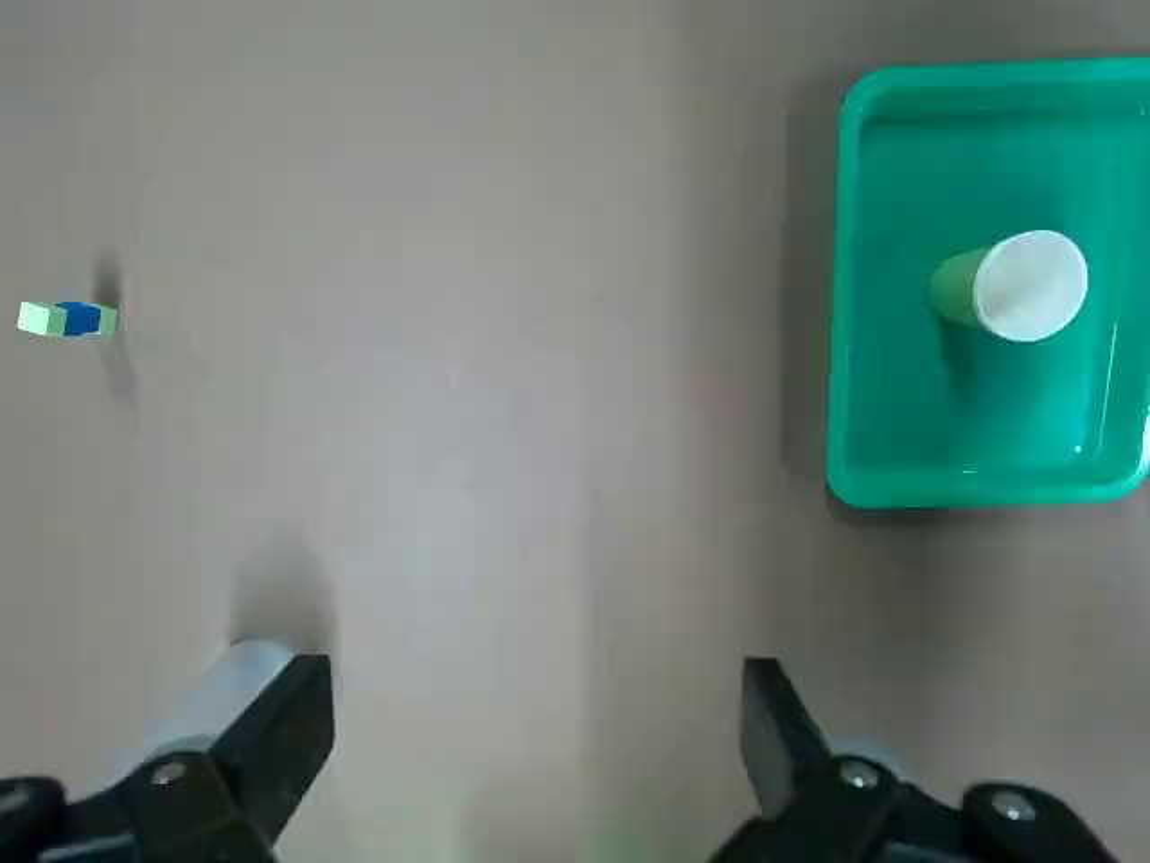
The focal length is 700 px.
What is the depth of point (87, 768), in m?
0.672
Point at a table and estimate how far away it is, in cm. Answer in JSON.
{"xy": [538, 360], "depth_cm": 58.0}
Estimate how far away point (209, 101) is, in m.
0.541
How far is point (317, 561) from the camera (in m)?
0.622
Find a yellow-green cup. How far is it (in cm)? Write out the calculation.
Pixel: (1017, 286)
Edges: (995, 244), (1029, 342)
Size in the image = sqrt((1029 - 995)^2 + (342 - 244)^2) = 104 px
Real size ≈ 6.8 cm
Depth = focal length * real size / size in the image = 700 * 6.8 / 104 = 45.8 cm
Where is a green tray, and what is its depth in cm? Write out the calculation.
Pixel: (919, 434)
Edges: (986, 63), (986, 507)
Size in the image = 507 - 63 = 444 px
Real size ≈ 34.0 cm
Depth = focal length * real size / size in the image = 700 * 34.0 / 444 = 53.6 cm
